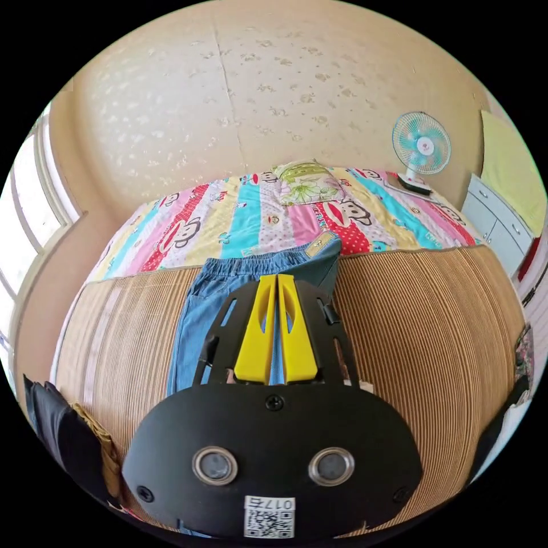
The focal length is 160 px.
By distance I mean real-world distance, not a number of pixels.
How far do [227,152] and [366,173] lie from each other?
3.370 feet

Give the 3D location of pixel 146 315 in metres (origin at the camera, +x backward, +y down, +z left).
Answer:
(-0.403, 0.111, 0.401)

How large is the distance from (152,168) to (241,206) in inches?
40.36

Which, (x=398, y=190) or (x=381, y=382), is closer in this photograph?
(x=381, y=382)

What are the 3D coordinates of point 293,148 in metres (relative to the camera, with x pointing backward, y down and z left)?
(-0.893, -0.925, -0.138)

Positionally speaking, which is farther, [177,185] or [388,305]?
[177,185]

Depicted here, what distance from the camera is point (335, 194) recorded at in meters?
0.683

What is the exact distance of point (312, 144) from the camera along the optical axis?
86.8 centimetres

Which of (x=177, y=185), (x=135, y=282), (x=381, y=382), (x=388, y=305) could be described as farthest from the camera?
(x=177, y=185)

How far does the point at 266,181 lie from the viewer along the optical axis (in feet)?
2.955

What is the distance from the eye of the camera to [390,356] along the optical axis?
27.2 cm

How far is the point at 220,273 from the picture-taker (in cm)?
44.0

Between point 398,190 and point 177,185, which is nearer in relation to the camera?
point 398,190

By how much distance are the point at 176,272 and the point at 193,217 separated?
0.398 meters

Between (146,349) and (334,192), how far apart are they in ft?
3.177

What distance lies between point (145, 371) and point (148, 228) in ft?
2.872

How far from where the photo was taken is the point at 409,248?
1.473 ft

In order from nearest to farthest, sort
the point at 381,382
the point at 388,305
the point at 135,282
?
the point at 381,382, the point at 388,305, the point at 135,282

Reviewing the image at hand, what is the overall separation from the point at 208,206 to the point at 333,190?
2.189 feet

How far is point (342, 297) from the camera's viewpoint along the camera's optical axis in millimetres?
379

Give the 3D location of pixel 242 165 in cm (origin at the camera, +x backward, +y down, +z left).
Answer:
(-98.4, -84.0, 22.8)

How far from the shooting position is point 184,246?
59.4 centimetres

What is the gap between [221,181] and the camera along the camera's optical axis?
1.022 m
